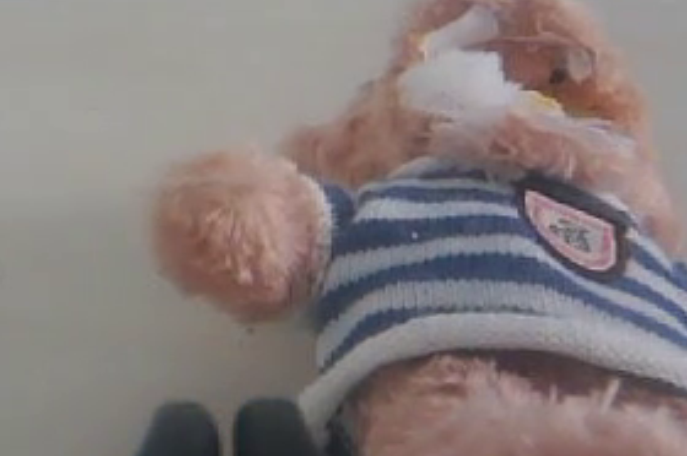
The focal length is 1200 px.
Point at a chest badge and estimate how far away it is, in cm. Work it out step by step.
Pixel: (577, 226)
Endpoints: (519, 196), (627, 258)
Size in the image = √((627 - 519)² + (258 - 196)²) = 125 px
Actual size ≈ 3.1 cm
Distance = focal length × actual size / size in the image = 1200 × 3.1 / 125 = 29.8 cm
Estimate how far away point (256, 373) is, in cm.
41.0
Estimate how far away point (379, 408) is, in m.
0.264
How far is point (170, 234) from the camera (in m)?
0.316
